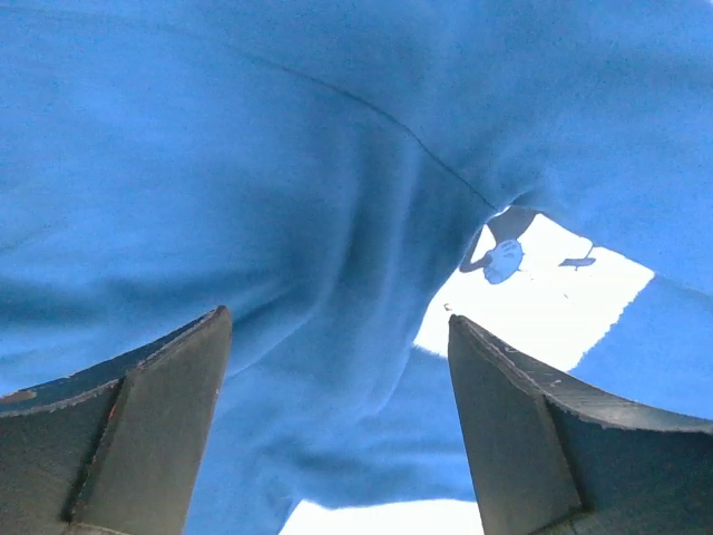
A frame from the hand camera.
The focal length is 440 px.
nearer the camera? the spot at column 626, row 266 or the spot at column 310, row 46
spot at column 310, row 46
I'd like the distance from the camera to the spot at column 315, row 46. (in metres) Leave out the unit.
0.150
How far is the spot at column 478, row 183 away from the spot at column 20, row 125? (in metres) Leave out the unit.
0.173
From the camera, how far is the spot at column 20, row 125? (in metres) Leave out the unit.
0.151
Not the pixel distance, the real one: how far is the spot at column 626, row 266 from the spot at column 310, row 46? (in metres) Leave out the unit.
0.189
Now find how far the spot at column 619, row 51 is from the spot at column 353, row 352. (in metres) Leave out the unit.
0.169
